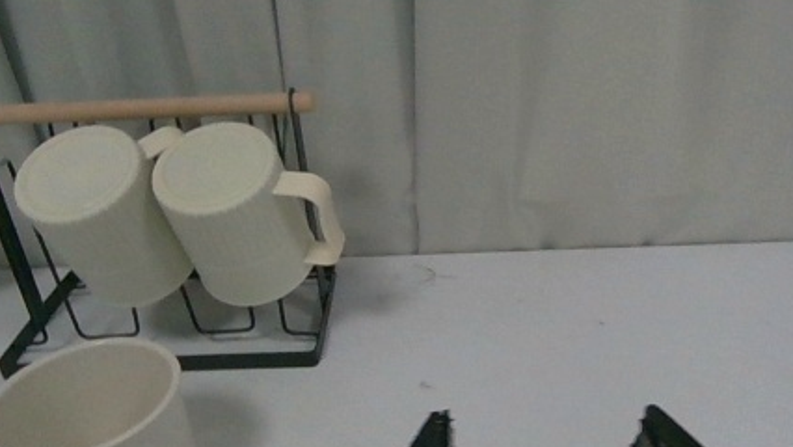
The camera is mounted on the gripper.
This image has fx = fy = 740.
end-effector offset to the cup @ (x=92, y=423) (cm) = left: 21.0 / down: 21.8 / forward: 23.4
